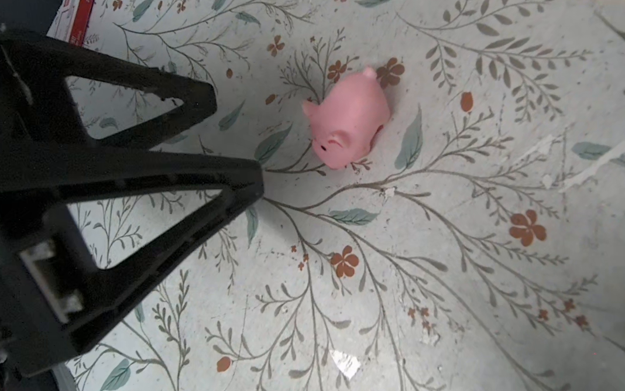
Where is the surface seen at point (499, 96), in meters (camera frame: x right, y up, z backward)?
(0.085, 0.042, -0.166)

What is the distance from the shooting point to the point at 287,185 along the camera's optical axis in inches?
9.17

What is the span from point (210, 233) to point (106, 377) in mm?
193

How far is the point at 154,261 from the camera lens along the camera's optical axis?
5.87 inches

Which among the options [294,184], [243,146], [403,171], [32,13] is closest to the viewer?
[403,171]

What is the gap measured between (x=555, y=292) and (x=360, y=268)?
0.088 meters

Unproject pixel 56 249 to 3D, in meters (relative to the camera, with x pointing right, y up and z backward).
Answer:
(-0.073, -0.015, -0.131)

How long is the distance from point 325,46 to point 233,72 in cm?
7.7

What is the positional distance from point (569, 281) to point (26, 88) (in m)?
0.231

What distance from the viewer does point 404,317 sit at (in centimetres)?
17.2

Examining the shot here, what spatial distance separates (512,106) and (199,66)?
0.234 metres

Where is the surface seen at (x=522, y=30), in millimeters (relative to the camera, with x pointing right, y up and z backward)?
(96, 71, -166)

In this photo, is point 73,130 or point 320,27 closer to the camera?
point 73,130

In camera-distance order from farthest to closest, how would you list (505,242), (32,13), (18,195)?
(32,13), (505,242), (18,195)

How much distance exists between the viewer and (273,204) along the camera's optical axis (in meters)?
0.237

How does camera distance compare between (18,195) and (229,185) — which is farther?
(229,185)

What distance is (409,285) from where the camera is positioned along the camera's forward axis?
6.84 inches

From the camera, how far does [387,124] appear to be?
0.657 feet

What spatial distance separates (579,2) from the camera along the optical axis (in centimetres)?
15.3

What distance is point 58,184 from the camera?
118mm

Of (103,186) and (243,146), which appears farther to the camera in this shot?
(243,146)

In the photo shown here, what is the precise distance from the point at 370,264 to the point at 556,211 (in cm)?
8.6

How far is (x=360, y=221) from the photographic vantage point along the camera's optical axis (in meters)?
0.197
